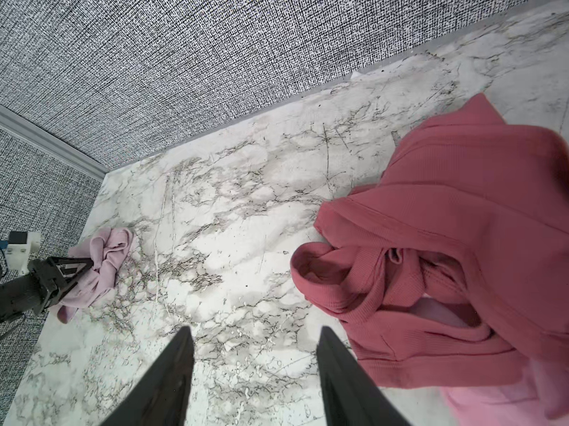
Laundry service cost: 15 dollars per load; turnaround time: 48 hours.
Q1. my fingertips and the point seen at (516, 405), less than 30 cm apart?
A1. Yes.

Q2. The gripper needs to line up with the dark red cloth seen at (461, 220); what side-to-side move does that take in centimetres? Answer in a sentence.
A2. The left/right gap between the gripper fingers and the dark red cloth seen at (461, 220) measures 15.5 cm to the right.

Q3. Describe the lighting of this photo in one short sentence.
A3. The scene is evenly and fairly brightly lit.

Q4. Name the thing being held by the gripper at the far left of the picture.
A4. A pale pink cloth

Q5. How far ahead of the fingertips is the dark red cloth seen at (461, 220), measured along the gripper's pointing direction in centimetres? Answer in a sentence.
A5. Only counting the approach direction, the dark red cloth seen at (461, 220) is forward of the fingertip plane by 9.1 cm.

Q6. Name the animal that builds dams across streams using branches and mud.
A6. The beaver

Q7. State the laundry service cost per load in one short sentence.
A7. The laundry service costs 15 dollars per load.

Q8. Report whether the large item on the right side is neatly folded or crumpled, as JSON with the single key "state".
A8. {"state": "crumpled"}

